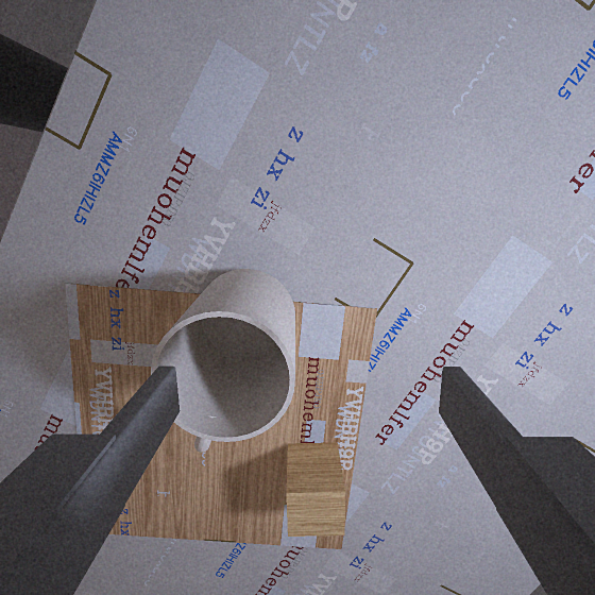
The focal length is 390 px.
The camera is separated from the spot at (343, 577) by 40.4 centimetres.
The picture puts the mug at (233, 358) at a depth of 32.7 centimetres.
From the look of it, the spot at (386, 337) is 33.1 centimetres from the camera.
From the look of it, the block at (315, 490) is 30.2 centimetres from the camera.
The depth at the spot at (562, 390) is 34.6 centimetres.
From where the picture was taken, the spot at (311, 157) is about 29.2 centimetres away.
